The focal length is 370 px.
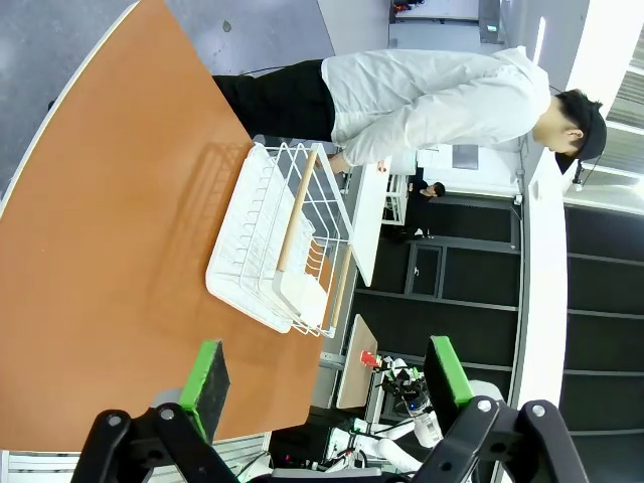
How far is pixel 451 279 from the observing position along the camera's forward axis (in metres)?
4.993

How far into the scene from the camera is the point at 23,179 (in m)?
0.270

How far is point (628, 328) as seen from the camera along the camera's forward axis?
3791 mm

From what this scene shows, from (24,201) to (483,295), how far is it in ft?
17.221

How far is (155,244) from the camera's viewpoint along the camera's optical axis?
477 mm

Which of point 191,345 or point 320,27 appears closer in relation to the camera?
point 191,345

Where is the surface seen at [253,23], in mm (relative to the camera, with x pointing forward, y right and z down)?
(1811, -395, -1288)

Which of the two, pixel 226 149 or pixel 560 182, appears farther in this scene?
pixel 560 182

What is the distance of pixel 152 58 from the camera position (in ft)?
1.354

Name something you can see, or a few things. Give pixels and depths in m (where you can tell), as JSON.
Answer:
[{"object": "table", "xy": [112, 253], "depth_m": 0.400}, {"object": "rack", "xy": [283, 236]}]

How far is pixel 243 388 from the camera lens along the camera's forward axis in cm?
74.8

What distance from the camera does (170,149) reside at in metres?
0.484

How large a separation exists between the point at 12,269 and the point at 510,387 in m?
5.275

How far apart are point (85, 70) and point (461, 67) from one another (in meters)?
0.880

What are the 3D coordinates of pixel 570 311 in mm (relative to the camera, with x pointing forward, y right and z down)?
(4179, 3433, 891)

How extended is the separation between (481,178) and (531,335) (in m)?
2.501

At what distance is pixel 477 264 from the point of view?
4.965 meters

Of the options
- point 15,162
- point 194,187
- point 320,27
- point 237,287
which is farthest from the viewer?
point 320,27
